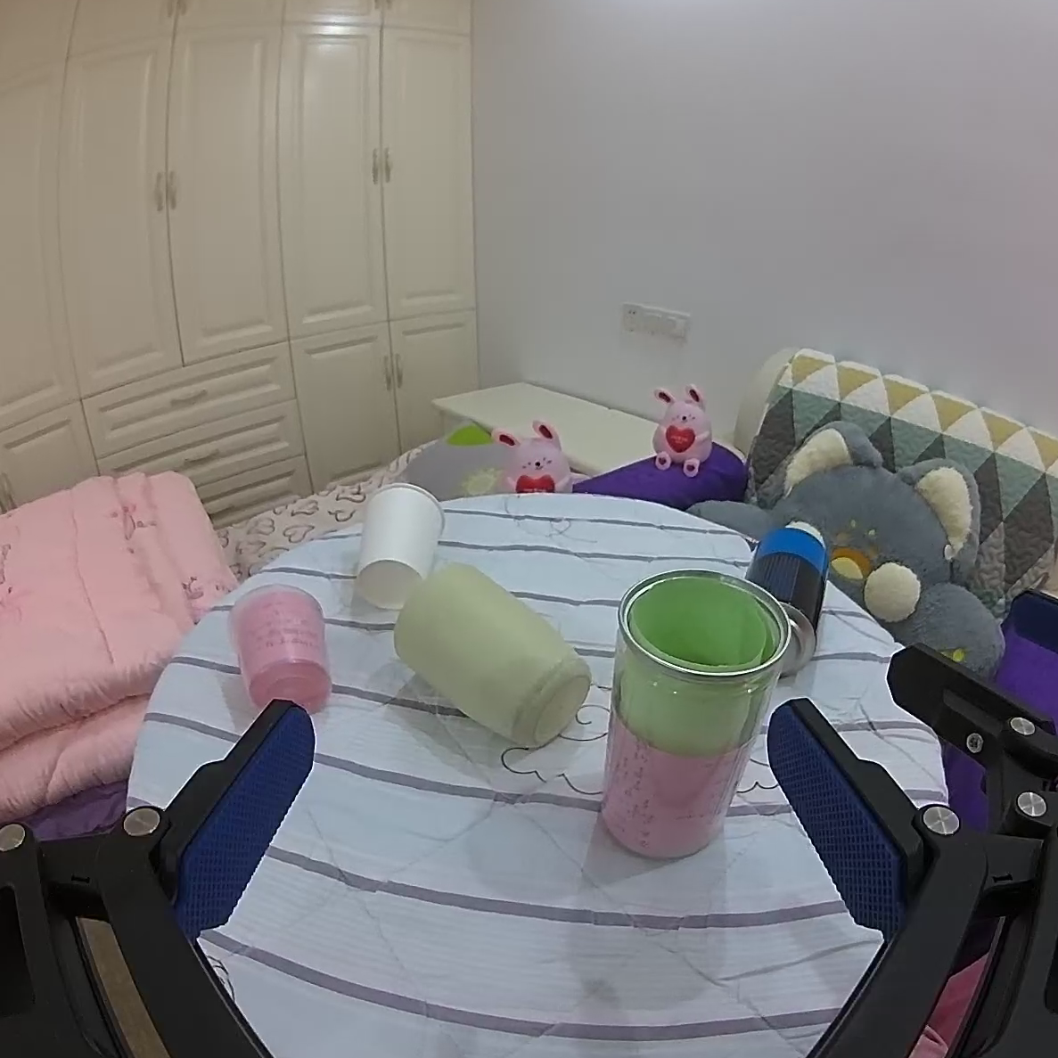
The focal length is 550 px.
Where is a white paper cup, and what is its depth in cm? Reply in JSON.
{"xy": [398, 544], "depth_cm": 40.4}
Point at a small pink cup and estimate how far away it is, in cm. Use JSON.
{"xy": [282, 643], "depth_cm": 30.3}
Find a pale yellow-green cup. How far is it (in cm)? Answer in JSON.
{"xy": [493, 664], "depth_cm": 29.1}
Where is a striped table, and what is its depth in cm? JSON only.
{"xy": [458, 922], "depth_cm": 20.6}
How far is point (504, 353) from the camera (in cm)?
205.5
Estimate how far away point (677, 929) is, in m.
0.20
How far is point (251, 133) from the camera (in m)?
1.26
